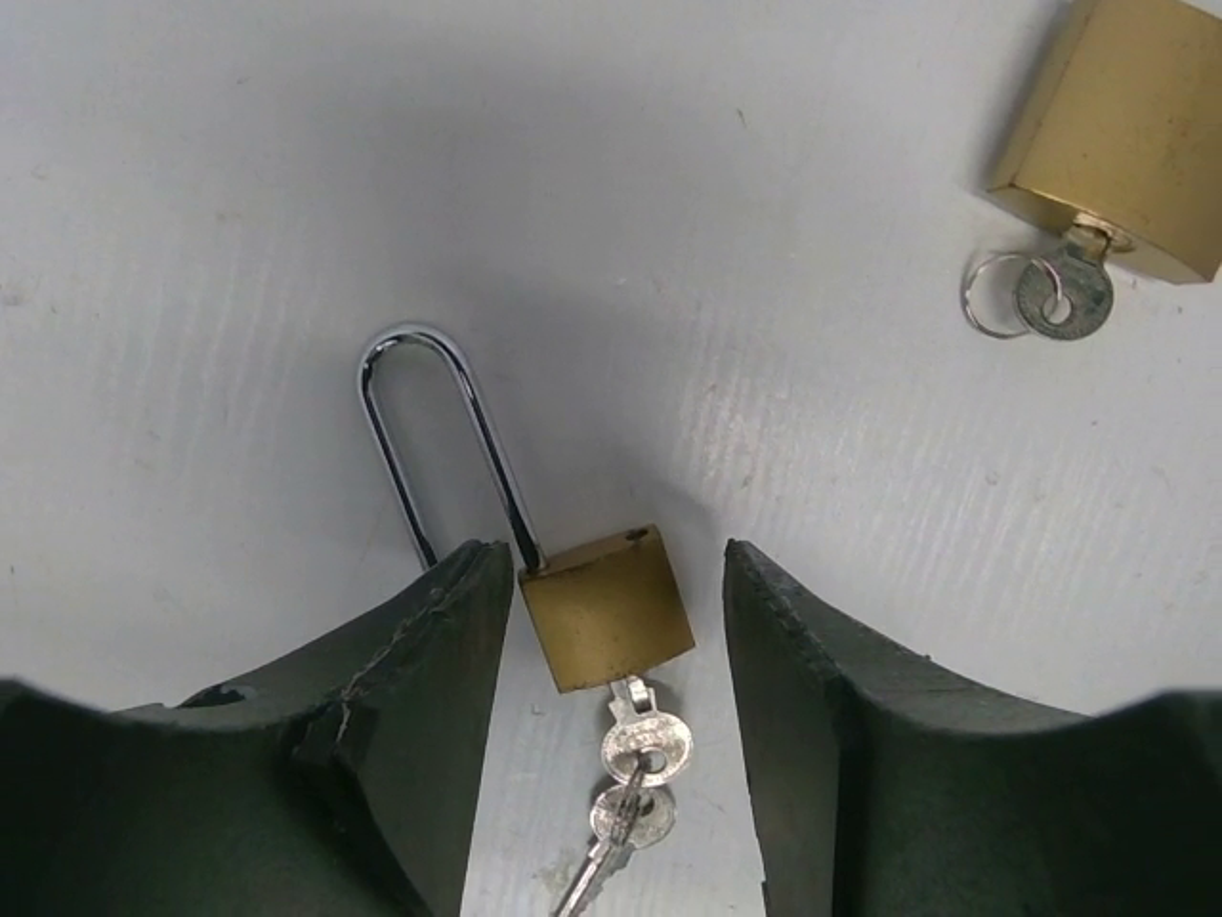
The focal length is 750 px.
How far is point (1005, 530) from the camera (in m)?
0.167
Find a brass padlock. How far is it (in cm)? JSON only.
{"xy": [604, 602], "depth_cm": 14.2}
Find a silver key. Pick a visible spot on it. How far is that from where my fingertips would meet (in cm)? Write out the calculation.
Where the fingertips would meet: at (612, 557), depth ≈ 14.9 cm
Silver key: at (642, 730), depth ≈ 16.6 cm
Ahead = object depth - fingertip depth = 16.6 - 14.9 = 1.7 cm
Right of the fingertips ≈ 0.7 cm
Down from the fingertips ≈ 4.1 cm
Total distance = sqrt(ahead^2 + right^2 + down^2) = sqrt(1.7^2 + 0.7^2 + 4.1^2) = 4.5 cm
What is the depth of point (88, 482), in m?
0.144
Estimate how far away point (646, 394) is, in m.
0.153
